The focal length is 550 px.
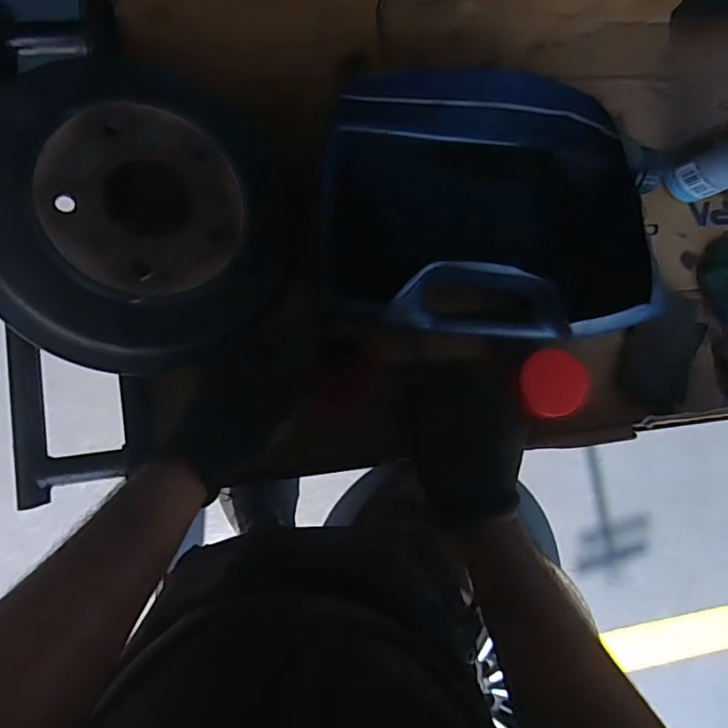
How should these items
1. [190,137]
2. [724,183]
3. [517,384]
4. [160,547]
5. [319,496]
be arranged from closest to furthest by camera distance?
[160,547] → [190,137] → [517,384] → [724,183] → [319,496]

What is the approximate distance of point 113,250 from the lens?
16.38 inches

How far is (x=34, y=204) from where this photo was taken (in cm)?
39.9

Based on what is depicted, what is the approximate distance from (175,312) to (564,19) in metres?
0.512

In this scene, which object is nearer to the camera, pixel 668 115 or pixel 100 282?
pixel 100 282

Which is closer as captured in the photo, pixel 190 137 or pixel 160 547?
pixel 160 547

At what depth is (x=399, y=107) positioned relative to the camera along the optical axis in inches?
19.76

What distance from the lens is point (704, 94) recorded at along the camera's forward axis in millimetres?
647

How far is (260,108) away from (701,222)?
498 millimetres

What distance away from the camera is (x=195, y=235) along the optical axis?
447 millimetres

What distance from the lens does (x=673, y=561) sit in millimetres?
1485

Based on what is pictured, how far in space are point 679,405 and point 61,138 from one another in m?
0.611

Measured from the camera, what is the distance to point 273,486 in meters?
1.195

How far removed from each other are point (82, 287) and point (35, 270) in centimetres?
3.3

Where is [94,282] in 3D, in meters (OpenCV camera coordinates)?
(-0.202, -0.061, 0.410)

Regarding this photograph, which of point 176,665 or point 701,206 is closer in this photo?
point 176,665

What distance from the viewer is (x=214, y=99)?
0.506m

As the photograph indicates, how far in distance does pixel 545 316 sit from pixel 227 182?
293 mm

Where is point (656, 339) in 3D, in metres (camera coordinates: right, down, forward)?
(0.305, -0.025, 0.571)

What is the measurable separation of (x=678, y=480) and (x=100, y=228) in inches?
61.44

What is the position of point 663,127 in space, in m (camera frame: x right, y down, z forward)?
(0.335, -0.264, 0.613)

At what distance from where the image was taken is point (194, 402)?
1.374 ft

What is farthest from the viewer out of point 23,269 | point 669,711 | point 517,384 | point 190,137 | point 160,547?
point 669,711
